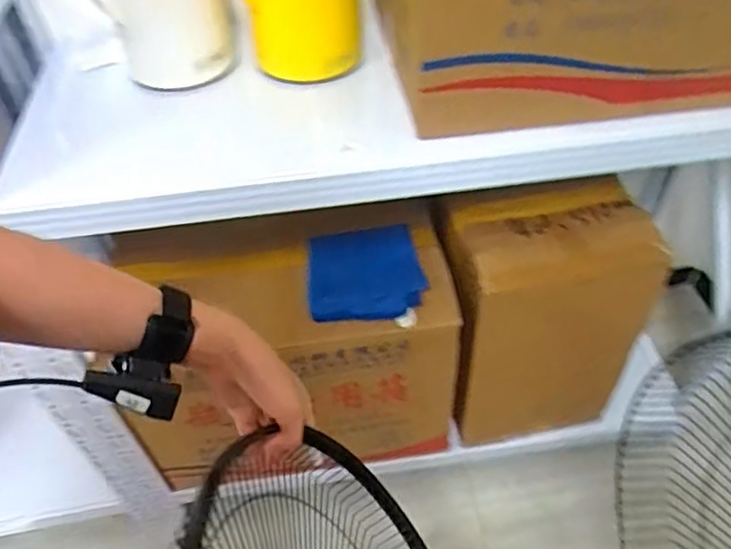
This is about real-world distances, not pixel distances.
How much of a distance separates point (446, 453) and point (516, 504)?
214 mm

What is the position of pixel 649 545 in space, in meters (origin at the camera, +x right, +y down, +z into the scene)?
(0.234, 0.224, 0.510)

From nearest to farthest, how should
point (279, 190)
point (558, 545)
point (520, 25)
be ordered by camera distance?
1. point (520, 25)
2. point (279, 190)
3. point (558, 545)

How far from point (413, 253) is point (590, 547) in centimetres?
76.8

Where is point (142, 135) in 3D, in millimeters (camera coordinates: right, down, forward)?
(-345, -215, 957)

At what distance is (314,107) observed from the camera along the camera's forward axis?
0.909 meters

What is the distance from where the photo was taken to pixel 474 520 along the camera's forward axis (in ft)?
4.587

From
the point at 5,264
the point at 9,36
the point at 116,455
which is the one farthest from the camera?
the point at 116,455

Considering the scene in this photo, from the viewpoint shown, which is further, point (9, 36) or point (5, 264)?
point (9, 36)

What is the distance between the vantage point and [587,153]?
2.449 feet

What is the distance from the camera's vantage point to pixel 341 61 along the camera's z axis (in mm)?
869

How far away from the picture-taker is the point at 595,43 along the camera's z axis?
68.0 cm

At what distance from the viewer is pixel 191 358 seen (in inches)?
18.82

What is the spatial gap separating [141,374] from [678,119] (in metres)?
0.647

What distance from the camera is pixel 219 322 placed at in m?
0.472

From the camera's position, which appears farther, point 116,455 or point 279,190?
point 116,455

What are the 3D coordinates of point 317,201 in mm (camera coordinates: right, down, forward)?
(-59, -89, 753)

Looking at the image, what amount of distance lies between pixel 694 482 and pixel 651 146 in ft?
1.402

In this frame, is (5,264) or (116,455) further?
(116,455)

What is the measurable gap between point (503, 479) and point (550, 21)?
1091mm

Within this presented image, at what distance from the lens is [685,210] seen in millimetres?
1447

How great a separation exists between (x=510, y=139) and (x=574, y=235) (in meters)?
0.313

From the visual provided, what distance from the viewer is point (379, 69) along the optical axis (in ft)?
2.870
